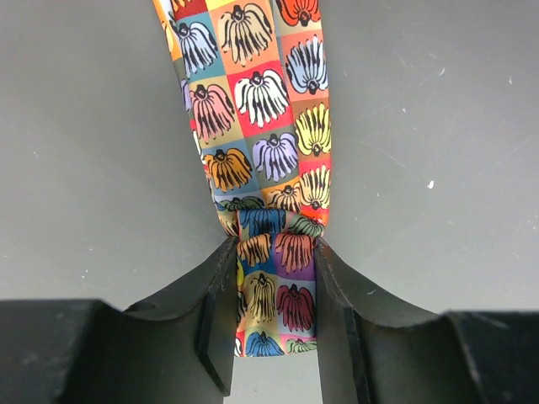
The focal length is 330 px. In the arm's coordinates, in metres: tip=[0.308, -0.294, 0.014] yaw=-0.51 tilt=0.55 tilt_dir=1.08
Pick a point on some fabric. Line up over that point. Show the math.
Fabric: pixel (249, 58)
Spot straight below the gripper: (275, 244)
Error right in the image ≈ -0.008 m
Error up in the image ≈ 0.077 m
Image right, in the arm's axes = (cos(yaw), sin(yaw)) = (cos(-0.51), sin(-0.51)) = (0.873, -0.488)
Image up, in the arm's axes = (-sin(yaw), cos(yaw)) = (0.488, 0.873)
Move = error right × image right + error up × image up = -0.008 × (0.873, -0.488) + 0.077 × (0.488, 0.873) = (0.031, 0.071) m
New position = tip + move = (0.308, -0.294) + (0.031, 0.071) = (0.339, -0.223) m
Distance to move = √(0.031² + 0.071²) = 0.077 m
Lined up to begin with (within 0.02 m)? 0.077 ≥ 0.02, so no
